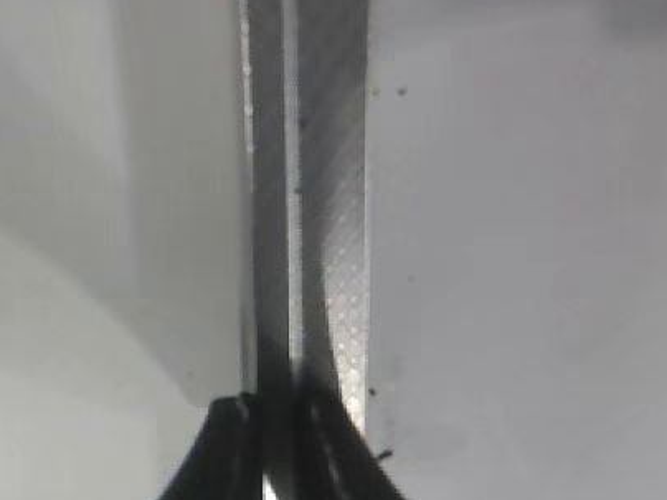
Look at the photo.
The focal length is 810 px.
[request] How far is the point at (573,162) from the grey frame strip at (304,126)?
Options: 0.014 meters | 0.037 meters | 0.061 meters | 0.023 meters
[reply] 0.037 meters
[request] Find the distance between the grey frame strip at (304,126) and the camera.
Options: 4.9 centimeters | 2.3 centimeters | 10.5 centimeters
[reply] 10.5 centimeters
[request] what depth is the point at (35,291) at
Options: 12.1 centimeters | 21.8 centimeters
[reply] 12.1 centimeters
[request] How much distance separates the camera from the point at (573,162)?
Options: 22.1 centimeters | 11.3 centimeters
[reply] 11.3 centimeters
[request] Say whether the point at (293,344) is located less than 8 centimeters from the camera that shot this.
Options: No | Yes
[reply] No
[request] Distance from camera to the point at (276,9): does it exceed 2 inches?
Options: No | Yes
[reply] Yes
